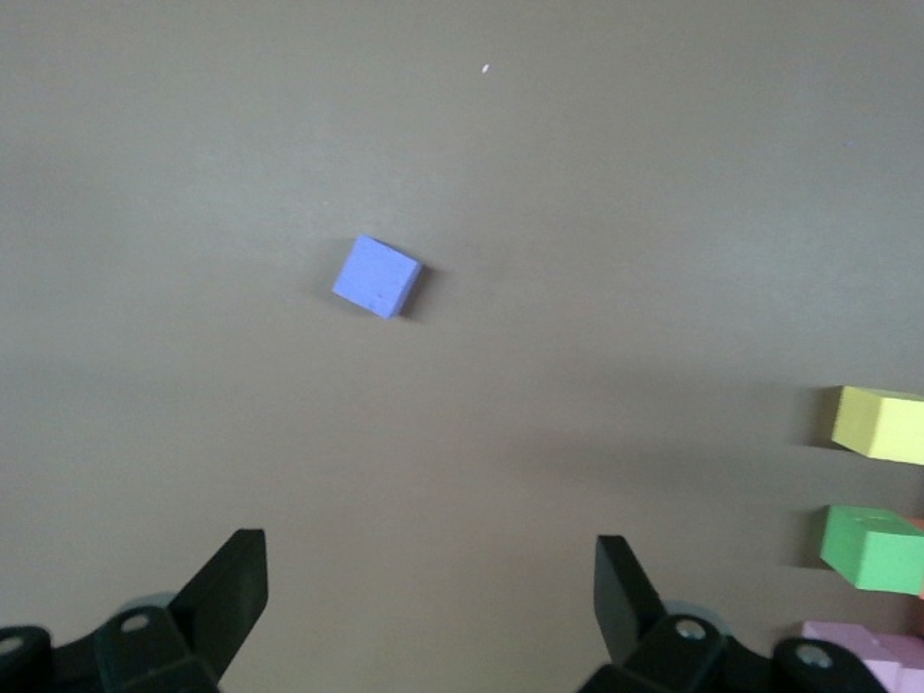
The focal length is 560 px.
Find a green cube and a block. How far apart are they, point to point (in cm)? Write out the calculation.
Green cube: pixel (871, 545), depth: about 52.8 cm
Block: pixel (377, 277), depth: about 51.9 cm
Gap across the image: about 53.2 cm
Depth gap = 52.8 - 51.9 = 0.9 cm
Distance = sqrt(gap across the image^2 + depth gap^2) = sqrt(53.2^2 + 0.9^2) = 53.2 cm
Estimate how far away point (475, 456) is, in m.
0.599
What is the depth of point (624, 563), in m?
0.131
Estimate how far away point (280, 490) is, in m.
0.615
